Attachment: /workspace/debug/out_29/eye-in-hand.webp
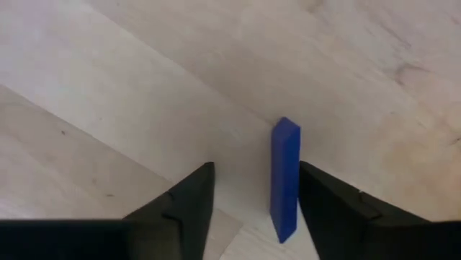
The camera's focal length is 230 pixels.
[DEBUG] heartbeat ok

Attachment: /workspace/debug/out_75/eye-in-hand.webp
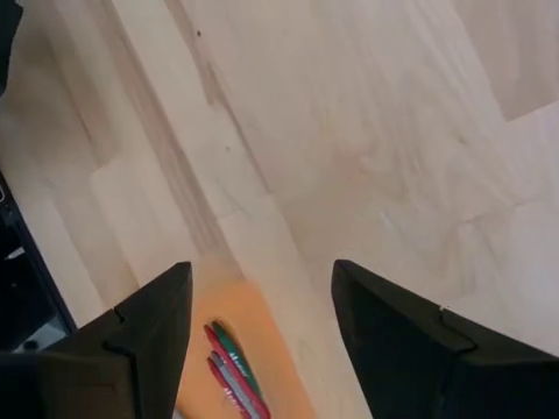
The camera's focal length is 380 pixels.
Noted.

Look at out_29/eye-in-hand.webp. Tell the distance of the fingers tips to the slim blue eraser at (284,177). Around 21 mm
